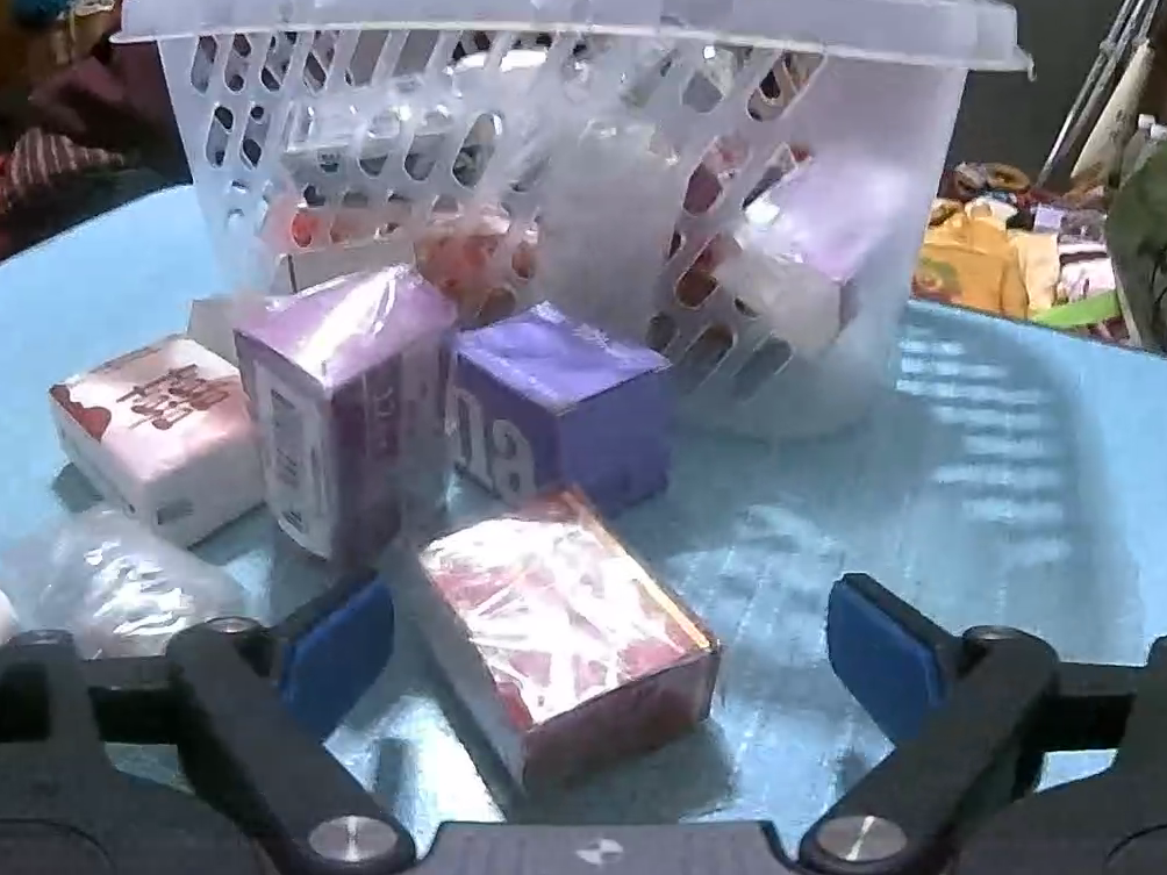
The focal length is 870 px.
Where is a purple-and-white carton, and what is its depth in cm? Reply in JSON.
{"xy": [345, 406], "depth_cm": 16.6}
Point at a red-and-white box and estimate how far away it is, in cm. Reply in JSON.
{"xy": [566, 626], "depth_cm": 15.1}
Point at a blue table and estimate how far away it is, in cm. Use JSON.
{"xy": [1089, 487], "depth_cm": 23.0}
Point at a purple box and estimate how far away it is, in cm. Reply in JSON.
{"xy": [560, 417], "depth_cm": 19.1}
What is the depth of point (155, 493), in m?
0.19
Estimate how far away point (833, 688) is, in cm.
17.1
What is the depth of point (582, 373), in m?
0.20
